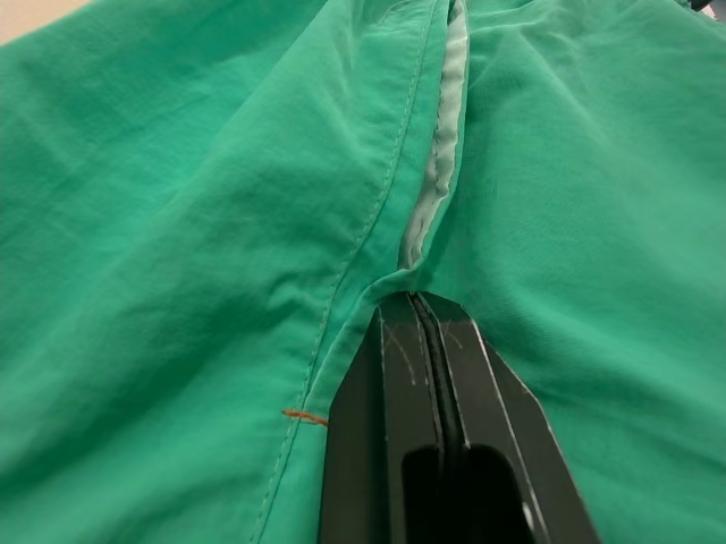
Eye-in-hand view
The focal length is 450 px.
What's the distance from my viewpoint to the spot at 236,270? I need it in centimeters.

8.3 cm

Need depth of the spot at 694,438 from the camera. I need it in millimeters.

72 mm

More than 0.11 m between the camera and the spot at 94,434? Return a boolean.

false

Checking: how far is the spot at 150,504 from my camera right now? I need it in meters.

0.065 m

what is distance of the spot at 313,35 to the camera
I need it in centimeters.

11.0 cm

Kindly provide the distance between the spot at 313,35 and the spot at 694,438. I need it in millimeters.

115 mm

